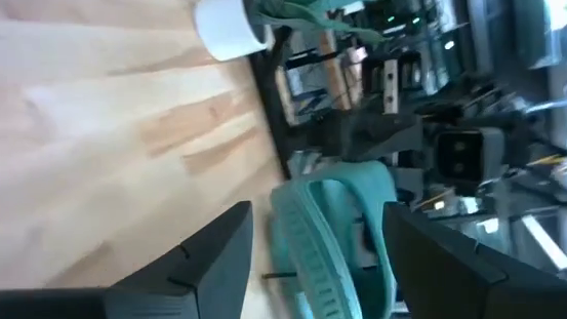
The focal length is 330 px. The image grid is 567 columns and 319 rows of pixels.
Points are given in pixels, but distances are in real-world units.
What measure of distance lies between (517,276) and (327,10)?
473mm

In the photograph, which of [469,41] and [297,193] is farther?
[469,41]

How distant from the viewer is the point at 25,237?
223 mm

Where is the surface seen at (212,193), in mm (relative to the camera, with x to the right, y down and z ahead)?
(-91, 44, 437)

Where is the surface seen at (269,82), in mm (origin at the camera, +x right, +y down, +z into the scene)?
(-27, -147, 643)

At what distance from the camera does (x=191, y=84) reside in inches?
17.26

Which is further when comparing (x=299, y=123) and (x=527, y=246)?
(x=527, y=246)

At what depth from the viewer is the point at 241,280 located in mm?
88

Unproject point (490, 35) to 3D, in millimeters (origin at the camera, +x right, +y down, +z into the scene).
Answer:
(2534, -1516, 3958)

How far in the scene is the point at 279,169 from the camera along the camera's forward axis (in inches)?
26.27

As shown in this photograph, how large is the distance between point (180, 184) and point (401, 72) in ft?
0.872

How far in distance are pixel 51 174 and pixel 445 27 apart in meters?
4.671

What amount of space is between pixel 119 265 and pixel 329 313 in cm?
19.8

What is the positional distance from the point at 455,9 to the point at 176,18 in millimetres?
4510

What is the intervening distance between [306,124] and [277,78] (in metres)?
0.120

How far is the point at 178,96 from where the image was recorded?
0.409 metres

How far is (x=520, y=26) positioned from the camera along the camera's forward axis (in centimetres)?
380.2

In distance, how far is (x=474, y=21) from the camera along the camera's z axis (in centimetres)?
396.4

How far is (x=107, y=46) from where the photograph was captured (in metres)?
0.321

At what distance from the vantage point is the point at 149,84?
1.198 feet

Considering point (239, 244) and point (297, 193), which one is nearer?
point (239, 244)

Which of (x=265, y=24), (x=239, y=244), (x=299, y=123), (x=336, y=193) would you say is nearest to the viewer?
(x=239, y=244)

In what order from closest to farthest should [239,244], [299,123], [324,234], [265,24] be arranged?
[239,244] < [324,234] < [265,24] < [299,123]
